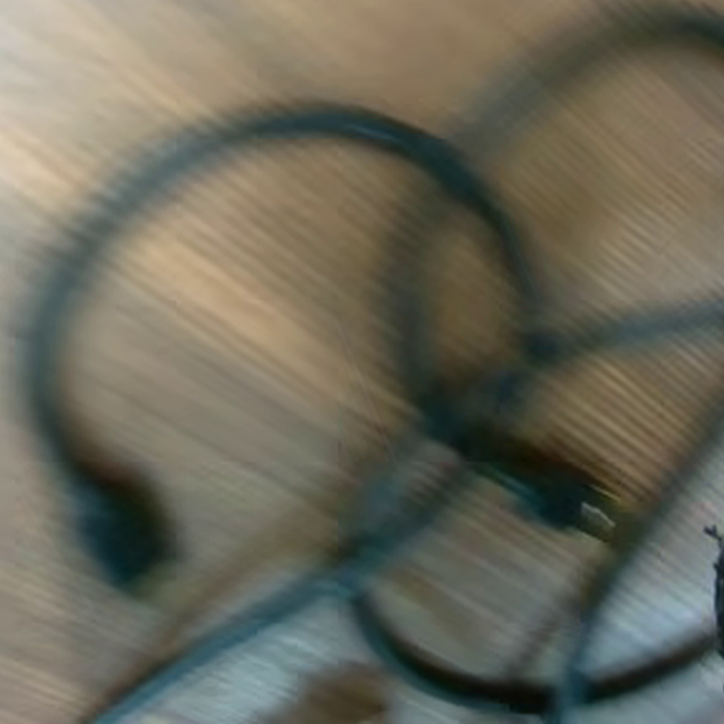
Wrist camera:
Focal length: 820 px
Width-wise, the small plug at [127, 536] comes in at 18 mm.
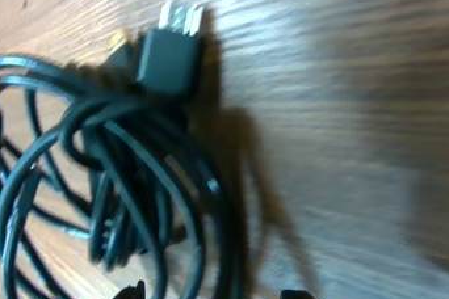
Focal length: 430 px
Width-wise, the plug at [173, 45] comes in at 21 mm.
